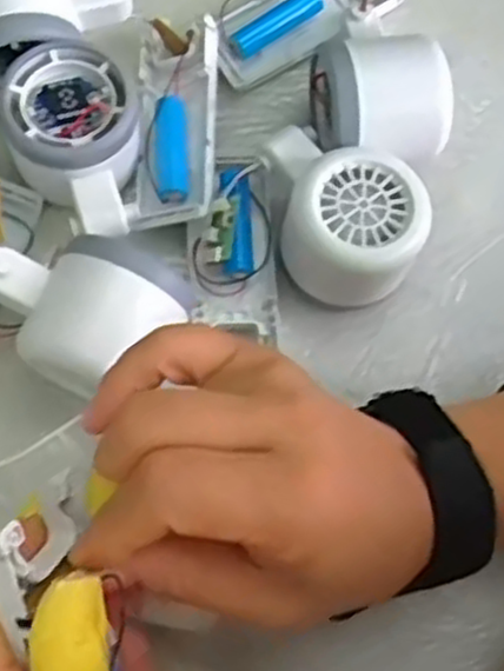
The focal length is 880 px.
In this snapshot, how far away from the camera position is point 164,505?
0.235m

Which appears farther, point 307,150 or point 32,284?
point 307,150

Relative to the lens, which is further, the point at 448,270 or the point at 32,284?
the point at 448,270

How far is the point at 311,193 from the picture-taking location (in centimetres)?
35.9

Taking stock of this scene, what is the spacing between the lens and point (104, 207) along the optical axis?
14.44 inches

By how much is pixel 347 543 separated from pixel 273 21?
27.6 cm

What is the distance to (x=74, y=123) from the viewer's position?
1.183ft

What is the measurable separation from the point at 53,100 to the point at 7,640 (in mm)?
216

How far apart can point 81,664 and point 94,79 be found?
0.234 m

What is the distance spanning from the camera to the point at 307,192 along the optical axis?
1.182 ft

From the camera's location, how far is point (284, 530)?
24.0cm

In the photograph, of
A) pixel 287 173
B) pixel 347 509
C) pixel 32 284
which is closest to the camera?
pixel 347 509

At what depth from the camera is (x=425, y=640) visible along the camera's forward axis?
0.357 m

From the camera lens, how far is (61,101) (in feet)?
1.186

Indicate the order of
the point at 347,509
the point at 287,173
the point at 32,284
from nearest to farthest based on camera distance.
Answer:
the point at 347,509 → the point at 32,284 → the point at 287,173

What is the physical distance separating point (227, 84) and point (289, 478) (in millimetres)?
238

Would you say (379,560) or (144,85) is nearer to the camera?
(379,560)

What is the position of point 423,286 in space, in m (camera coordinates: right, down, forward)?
(0.078, -0.023, 0.404)

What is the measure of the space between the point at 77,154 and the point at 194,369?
0.124 metres

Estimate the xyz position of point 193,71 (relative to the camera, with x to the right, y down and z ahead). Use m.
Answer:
(-0.027, -0.124, 0.400)

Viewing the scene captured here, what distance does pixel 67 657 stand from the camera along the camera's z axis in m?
0.239

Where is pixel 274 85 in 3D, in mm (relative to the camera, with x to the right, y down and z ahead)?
(11, -124, 426)

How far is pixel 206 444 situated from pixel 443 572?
11.0 cm
